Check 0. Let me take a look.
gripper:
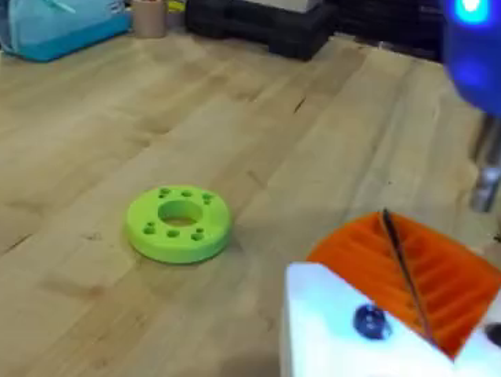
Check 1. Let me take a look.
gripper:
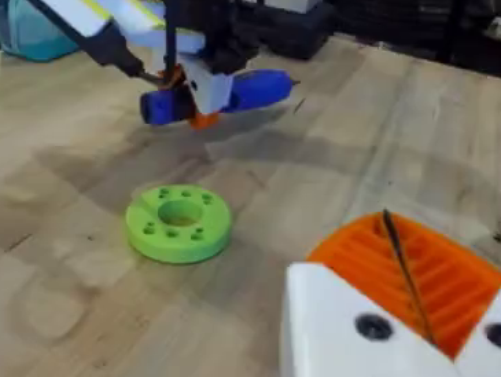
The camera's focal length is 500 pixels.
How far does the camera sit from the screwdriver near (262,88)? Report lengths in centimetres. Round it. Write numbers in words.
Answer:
Sixty-one centimetres
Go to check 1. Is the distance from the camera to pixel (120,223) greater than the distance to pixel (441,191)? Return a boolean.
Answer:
False
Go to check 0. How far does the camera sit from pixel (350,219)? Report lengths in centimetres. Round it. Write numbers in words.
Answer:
Forty-nine centimetres
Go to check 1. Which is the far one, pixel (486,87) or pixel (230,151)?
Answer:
Pixel (486,87)
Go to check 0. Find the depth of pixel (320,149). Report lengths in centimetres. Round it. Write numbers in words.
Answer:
Sixty centimetres
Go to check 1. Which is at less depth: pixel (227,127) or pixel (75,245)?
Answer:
Pixel (75,245)
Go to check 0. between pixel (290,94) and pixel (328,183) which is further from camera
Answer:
Pixel (290,94)
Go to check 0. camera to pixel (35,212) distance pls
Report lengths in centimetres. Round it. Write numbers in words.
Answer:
Forty-four centimetres
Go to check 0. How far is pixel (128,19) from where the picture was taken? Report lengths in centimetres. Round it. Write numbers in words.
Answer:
Eighty-five centimetres
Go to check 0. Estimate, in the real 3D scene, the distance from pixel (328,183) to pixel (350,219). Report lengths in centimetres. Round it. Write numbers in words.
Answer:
Six centimetres
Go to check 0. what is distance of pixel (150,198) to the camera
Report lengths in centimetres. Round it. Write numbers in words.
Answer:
Forty-five centimetres
